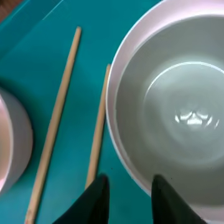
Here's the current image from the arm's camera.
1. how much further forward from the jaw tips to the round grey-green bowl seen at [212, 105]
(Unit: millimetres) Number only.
85
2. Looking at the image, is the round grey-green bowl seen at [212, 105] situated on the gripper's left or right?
right
